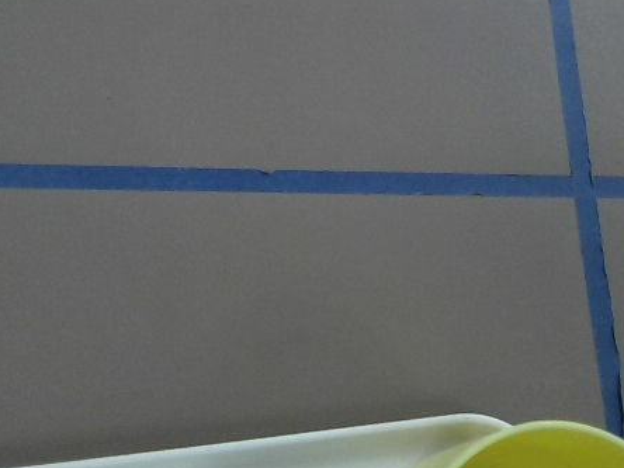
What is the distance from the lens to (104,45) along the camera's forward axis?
0.894ft

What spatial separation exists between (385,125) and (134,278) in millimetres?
117

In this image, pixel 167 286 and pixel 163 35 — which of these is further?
pixel 163 35

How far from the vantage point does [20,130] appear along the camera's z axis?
26.0 cm

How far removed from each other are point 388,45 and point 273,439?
0.555ft

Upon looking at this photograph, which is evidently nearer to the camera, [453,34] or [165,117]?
[165,117]

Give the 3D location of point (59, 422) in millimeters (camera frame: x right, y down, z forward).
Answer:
(-87, 65, 231)

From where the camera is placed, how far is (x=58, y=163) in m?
0.257

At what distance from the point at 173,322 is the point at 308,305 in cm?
5.0

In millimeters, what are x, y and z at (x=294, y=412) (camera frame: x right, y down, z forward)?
(-6, 64, 237)

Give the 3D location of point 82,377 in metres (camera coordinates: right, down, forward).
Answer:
(-0.081, 0.050, 0.236)

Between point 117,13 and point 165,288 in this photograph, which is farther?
point 117,13

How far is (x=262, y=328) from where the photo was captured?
24.5 centimetres

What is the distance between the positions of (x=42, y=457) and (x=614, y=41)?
290 millimetres

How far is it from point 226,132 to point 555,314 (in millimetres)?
150

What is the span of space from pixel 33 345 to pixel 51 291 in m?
0.020

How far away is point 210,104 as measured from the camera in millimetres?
269

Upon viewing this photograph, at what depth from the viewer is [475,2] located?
0.959 feet

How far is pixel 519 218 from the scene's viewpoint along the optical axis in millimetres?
264

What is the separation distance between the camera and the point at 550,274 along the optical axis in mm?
259

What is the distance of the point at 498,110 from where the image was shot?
0.911ft
